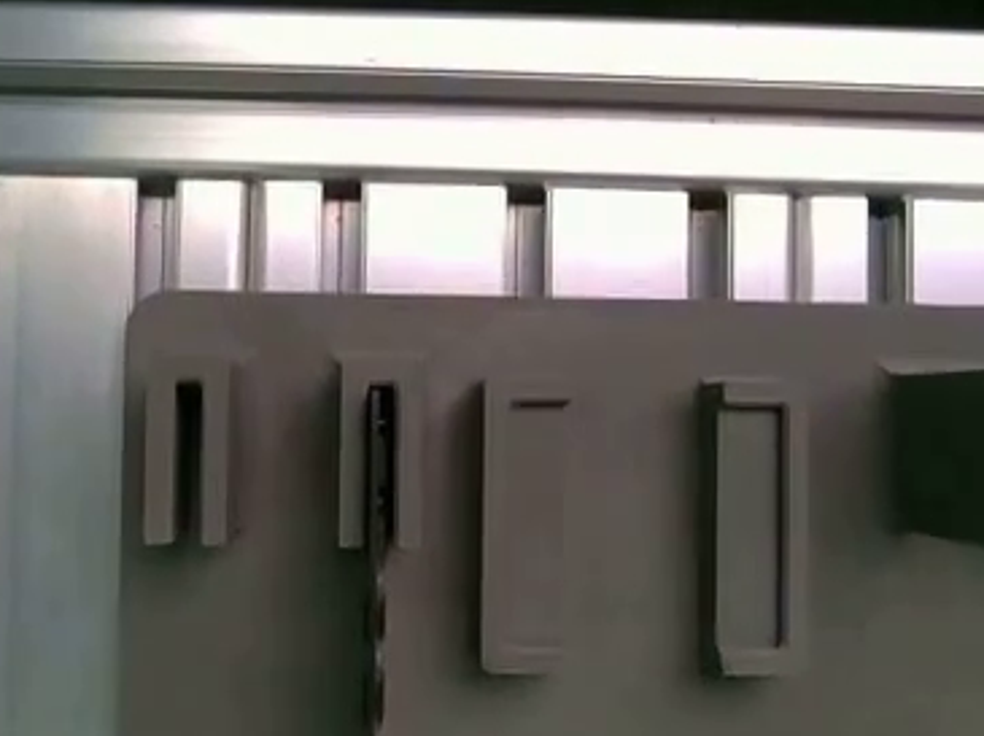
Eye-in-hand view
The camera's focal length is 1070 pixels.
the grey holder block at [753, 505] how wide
approx. 20 mm
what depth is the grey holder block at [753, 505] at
approx. 214 mm
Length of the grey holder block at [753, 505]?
approx. 58 mm
